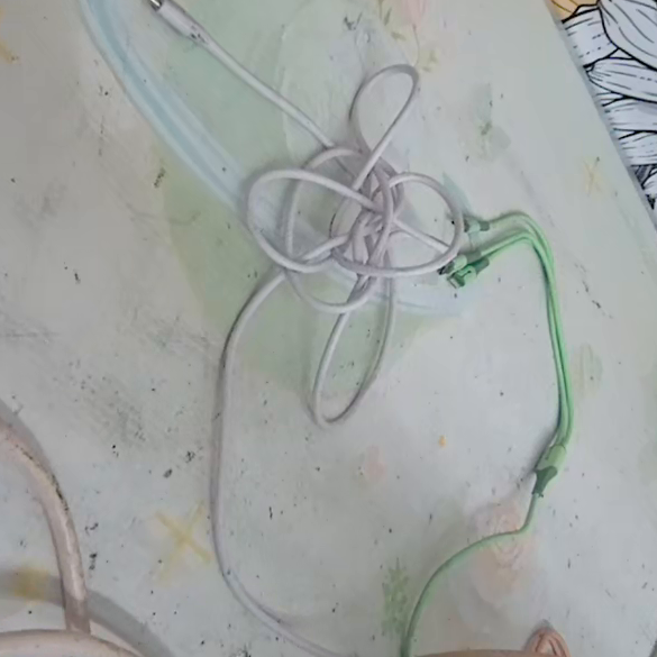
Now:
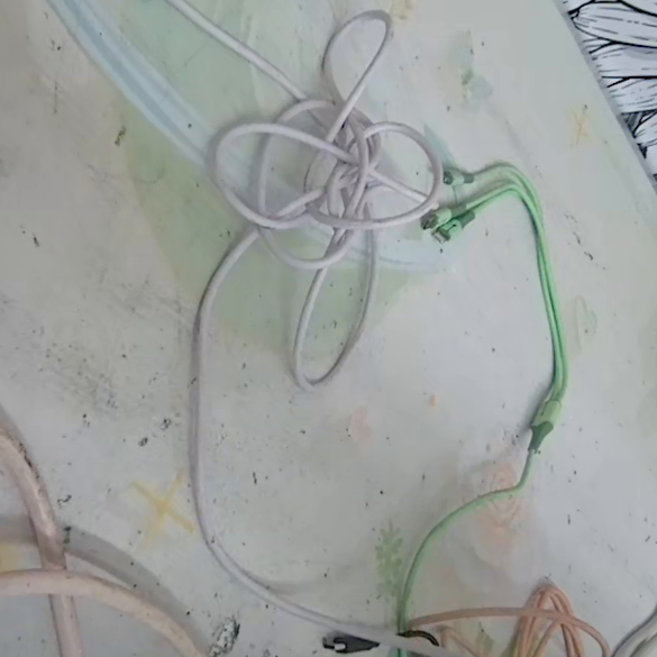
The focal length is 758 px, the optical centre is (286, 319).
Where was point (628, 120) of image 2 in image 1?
[638, 172]
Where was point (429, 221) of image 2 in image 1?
[446, 268]
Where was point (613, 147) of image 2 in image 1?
[623, 198]
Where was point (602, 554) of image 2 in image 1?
[600, 598]
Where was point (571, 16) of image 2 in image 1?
[585, 69]
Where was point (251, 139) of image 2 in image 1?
[280, 185]
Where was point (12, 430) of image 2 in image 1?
[46, 458]
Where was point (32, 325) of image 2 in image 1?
[69, 357]
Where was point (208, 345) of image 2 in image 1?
[232, 381]
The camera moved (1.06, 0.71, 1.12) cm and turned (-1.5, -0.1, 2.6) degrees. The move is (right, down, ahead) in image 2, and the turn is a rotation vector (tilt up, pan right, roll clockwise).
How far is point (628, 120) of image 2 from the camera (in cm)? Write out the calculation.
Match in image 1: (638, 172)
Lens distortion: small, but non-square pixels can throw off triangulation
Depth: about 66.5 cm
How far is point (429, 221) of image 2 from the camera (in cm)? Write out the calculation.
Match in image 1: (446, 268)
Lens distortion: small, but non-square pixels can throw off triangulation
Depth: about 41.6 cm
